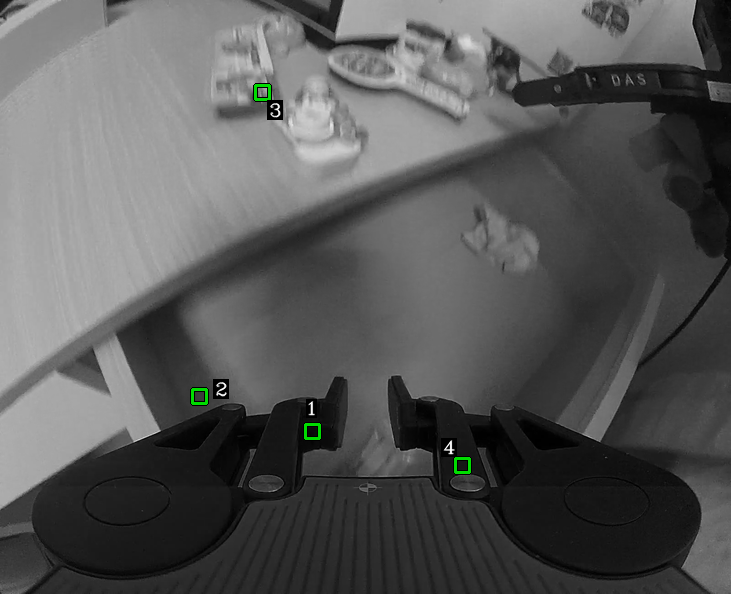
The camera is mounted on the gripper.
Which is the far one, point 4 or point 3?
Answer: point 3
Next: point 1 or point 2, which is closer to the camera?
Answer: point 1
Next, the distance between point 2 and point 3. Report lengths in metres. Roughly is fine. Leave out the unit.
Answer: 0.21
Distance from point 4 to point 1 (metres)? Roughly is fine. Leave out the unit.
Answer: 0.05
